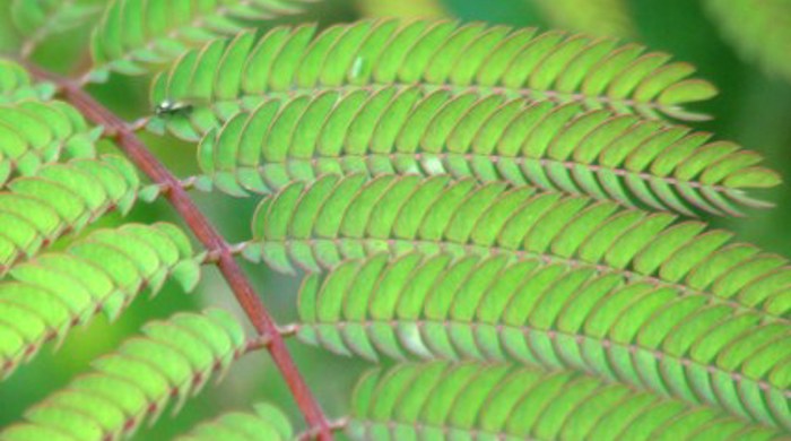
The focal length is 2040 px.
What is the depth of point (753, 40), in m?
0.435
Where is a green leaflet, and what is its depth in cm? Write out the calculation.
Pixel: (478, 146)
Opposite edges: (211, 132), (776, 178)
Apparent size = √((776 - 211)² + (178 - 132)²) = 567 px
Real size ≈ 10.0 cm
Distance from the camera = focal length · real size / apparent size = 2040 · 10.0 / 567 = 36.0 cm
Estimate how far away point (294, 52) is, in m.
0.377
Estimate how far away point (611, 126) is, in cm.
35.8
